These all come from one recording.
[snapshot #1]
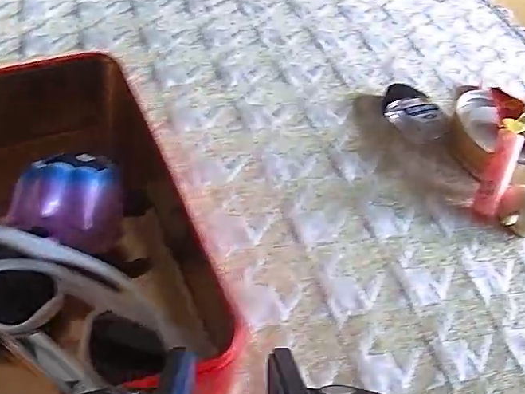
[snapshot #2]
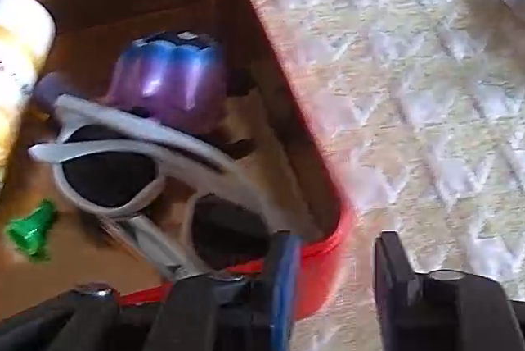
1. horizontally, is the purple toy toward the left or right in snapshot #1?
left
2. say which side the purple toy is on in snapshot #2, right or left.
left
